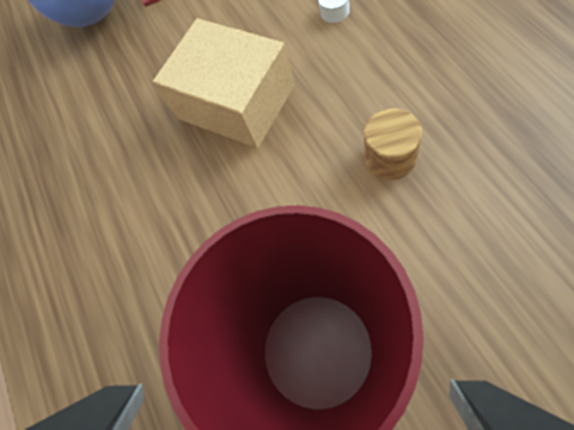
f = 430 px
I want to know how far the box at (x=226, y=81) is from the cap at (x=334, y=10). 10.3 cm.
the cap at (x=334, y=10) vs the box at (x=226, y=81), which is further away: The cap.
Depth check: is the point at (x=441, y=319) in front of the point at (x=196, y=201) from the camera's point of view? Yes.
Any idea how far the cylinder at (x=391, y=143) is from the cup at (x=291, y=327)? 11.2 cm.
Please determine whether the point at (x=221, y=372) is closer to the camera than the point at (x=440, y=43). Yes.
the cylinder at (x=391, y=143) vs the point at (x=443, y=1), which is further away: The point at (x=443, y=1).
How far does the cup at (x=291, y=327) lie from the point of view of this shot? 22.7 cm.
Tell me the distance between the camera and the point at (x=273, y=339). 22.6 cm.
